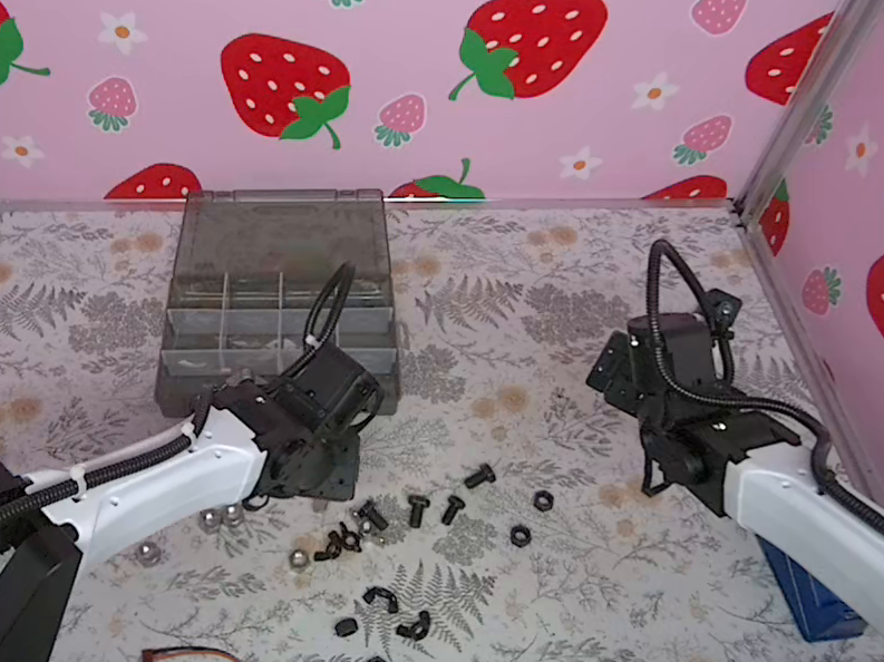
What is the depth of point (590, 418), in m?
1.009
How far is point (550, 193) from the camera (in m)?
1.271
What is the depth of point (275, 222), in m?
1.216
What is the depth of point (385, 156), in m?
1.202
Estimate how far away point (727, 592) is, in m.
0.869
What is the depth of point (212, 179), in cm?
124.1
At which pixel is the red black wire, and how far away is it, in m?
(146, 655), 0.830 m
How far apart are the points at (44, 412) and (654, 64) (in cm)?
92.1
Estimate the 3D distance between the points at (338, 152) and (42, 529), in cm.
82.9
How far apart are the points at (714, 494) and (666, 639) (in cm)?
31.3
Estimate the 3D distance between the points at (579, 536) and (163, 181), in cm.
76.6
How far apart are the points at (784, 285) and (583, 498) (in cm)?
52.0
